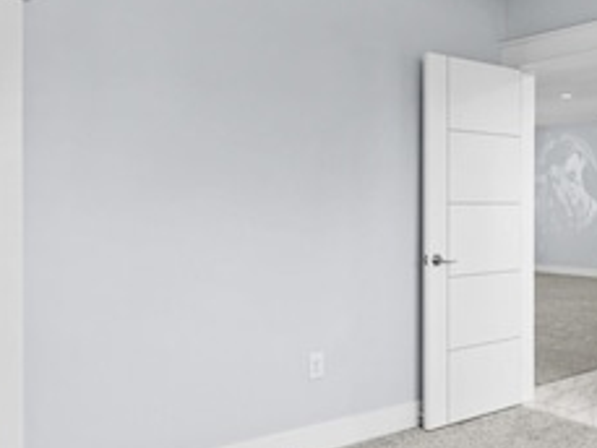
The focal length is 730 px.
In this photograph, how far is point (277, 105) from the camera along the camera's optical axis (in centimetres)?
340

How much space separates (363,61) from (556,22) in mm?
1193

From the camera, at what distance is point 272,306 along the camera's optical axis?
11.3ft

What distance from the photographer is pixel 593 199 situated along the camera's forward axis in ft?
33.9

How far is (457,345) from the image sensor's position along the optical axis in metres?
3.89

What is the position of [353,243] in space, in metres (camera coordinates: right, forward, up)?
(0.30, 3.66, -0.09)

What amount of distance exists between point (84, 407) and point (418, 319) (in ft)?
5.58

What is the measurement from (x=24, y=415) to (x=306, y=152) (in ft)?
5.14

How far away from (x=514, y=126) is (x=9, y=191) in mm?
2662

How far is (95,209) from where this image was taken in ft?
9.85

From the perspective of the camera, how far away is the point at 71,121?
2.94 metres

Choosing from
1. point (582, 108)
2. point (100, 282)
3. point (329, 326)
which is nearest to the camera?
point (100, 282)

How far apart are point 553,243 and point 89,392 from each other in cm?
930

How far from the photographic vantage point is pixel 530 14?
4.06 m

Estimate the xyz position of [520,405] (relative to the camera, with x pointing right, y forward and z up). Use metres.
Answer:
(1.31, 4.14, -1.05)

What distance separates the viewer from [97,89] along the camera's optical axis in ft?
9.78

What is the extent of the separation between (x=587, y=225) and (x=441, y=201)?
7469mm

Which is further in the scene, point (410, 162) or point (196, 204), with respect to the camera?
point (410, 162)

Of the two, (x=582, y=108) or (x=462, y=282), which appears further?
(x=582, y=108)

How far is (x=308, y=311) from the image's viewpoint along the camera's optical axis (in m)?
3.54

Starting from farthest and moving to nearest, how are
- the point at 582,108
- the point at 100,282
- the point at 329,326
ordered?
1. the point at 582,108
2. the point at 329,326
3. the point at 100,282

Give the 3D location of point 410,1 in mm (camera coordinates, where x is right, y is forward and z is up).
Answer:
(617, 3818, 1204)

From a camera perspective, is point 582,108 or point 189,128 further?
point 582,108
